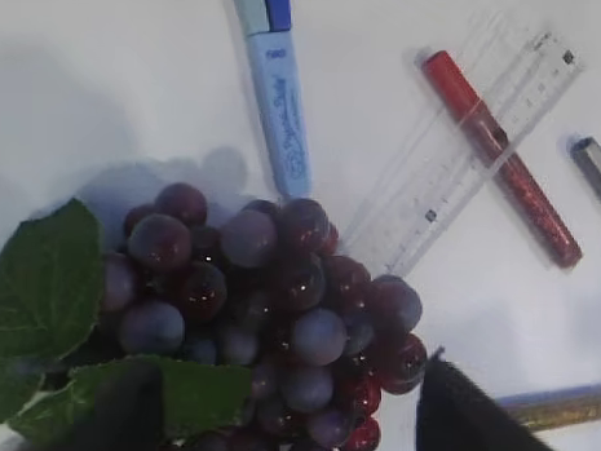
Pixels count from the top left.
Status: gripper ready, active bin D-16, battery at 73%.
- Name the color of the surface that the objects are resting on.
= White
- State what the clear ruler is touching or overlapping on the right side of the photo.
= The clear ruler overlaps the red pen.
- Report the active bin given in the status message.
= D-16
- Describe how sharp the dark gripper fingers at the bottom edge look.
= Blurry and out of focus
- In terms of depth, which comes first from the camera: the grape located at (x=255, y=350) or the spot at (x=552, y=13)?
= grape located at (x=255, y=350)
